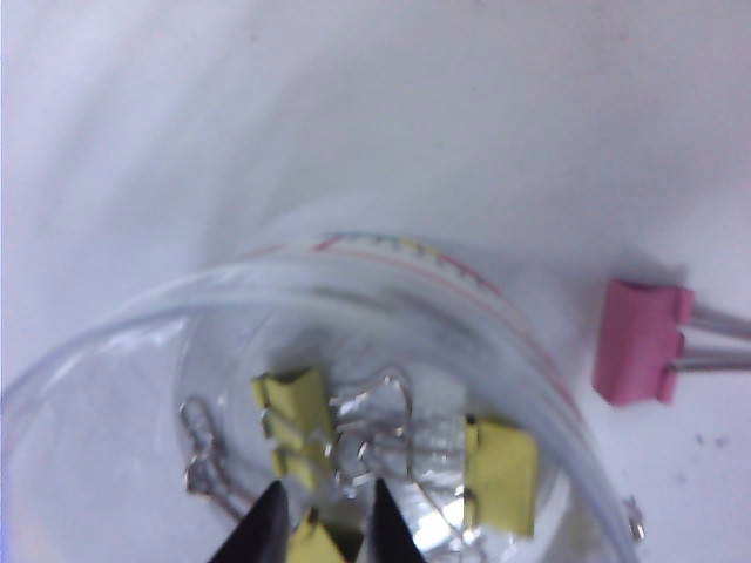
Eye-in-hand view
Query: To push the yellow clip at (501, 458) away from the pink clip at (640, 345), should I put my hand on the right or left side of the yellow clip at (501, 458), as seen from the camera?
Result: Right
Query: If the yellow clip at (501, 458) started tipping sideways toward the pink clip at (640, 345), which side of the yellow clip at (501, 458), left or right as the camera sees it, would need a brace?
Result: Right
